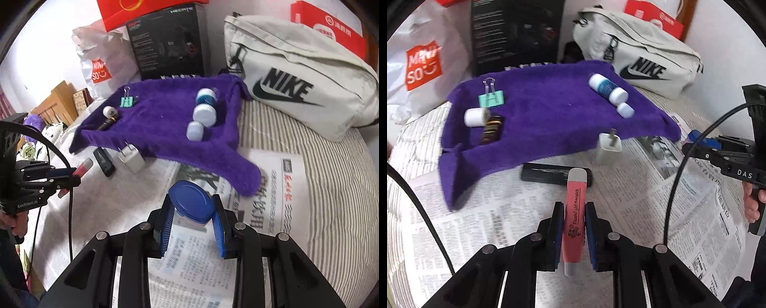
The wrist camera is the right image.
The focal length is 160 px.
- Compute the depth of the green binder clip located at [490, 98] in camera coordinates.
- ~22.6 centimeters.
- How far is the black stick located at [548, 172] from where the picture was taken?
- ~16.5 centimeters.
- Along the viewing direction, how far away is point [588, 71]?
- ~32.7 centimeters.
- What's farther from the viewpoint: the blue-and-white bottle located at [607, 88] or the dark small bottle located at [492, 128]?
- The blue-and-white bottle.
- How far off is the white cap located at [624, 110] from whoever took this picture?
- ~24.6 centimeters.
- Find the distance between the white roll located at [474, 116] and the camera.
- ~18.3 centimeters.
